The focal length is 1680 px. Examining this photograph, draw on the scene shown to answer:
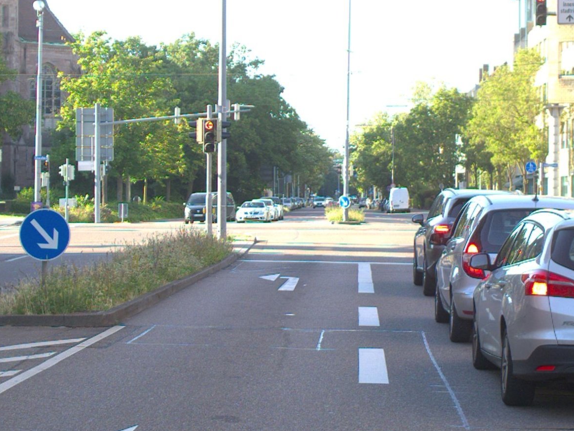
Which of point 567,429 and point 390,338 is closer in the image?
point 567,429

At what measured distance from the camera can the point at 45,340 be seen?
17390mm

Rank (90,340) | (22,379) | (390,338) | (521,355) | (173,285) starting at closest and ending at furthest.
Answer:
(521,355), (22,379), (90,340), (390,338), (173,285)

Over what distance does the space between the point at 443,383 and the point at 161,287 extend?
31.0ft

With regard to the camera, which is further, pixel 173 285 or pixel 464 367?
pixel 173 285

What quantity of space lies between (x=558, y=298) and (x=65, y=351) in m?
5.45

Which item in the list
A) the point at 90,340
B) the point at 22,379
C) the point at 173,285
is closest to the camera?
the point at 22,379

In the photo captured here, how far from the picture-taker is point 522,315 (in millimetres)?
12665

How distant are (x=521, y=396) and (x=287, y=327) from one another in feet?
24.4

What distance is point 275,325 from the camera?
19930mm

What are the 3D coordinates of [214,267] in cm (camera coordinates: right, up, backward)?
(-128, -91, -2958)

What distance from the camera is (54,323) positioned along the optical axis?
18824 mm

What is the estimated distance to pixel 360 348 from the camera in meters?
17.3

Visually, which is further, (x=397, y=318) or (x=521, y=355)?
(x=397, y=318)

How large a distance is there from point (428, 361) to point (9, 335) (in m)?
4.71

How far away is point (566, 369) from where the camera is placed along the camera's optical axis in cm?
1188

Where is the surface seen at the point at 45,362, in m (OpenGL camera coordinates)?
(-2.19, -1.32, -15.18)

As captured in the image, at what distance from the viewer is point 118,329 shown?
1875cm

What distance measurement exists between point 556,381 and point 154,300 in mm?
10261

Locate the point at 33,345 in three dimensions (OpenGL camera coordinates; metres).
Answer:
(-2.53, -1.29, -16.77)

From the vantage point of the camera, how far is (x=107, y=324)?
1905 centimetres

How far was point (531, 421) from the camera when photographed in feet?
39.5

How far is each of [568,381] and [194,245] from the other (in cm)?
1926
